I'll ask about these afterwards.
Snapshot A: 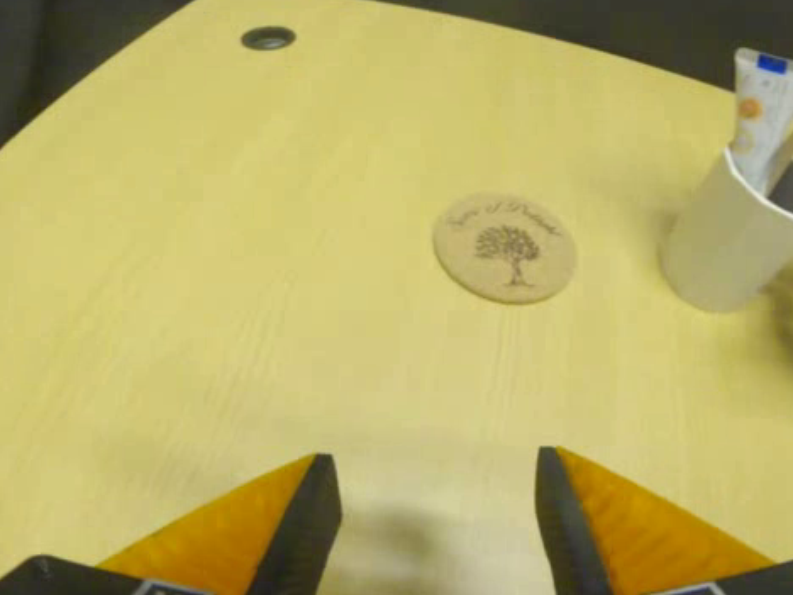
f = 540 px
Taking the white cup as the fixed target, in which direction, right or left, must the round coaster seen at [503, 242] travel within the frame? Right.
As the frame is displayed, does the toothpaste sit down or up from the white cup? Up.
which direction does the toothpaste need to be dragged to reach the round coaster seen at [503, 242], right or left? Left.
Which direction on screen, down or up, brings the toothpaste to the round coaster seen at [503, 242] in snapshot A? Down.
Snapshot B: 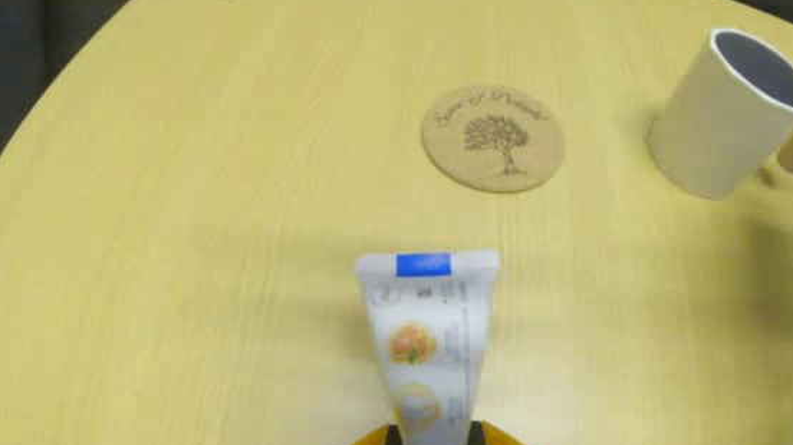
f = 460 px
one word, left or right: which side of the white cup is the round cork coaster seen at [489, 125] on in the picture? Left.
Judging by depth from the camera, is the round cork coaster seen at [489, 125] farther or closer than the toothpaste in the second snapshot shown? Farther.
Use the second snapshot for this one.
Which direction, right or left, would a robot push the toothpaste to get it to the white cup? Right.
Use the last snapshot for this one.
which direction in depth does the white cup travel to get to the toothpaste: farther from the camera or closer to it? Closer.
